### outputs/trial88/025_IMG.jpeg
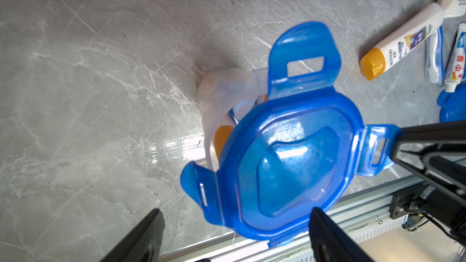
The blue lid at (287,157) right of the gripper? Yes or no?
yes
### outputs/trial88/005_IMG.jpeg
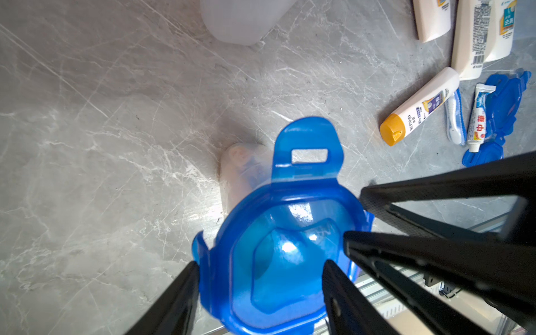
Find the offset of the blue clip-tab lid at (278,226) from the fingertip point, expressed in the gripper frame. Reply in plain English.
0.7 cm right, 2.8 cm up and 0.0 cm forward to get there.
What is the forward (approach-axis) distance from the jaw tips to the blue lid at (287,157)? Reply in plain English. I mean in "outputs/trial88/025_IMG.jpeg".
Around 0.6 cm forward.
